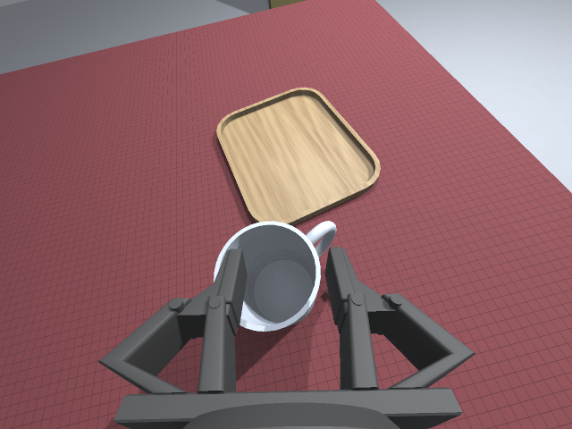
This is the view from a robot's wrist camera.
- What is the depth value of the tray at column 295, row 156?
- 31.7 centimetres.
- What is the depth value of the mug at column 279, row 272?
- 24.4 centimetres.
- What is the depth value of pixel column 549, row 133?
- 111.9 centimetres.
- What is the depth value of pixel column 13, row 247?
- 29.9 centimetres.
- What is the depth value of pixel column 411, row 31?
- 165.2 centimetres.
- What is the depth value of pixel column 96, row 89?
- 45.5 centimetres.
